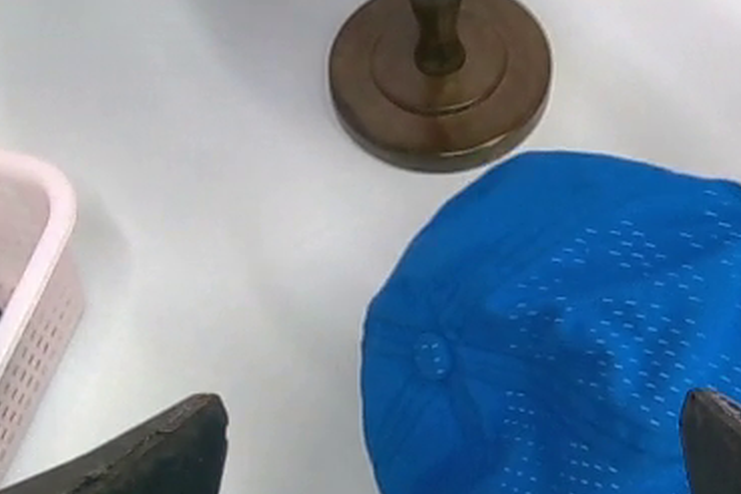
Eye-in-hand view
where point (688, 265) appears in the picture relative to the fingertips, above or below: Above.
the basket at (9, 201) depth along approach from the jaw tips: 25 centimetres.
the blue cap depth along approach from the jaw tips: 5 centimetres.
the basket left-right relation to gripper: Left.
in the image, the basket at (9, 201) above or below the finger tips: Above.
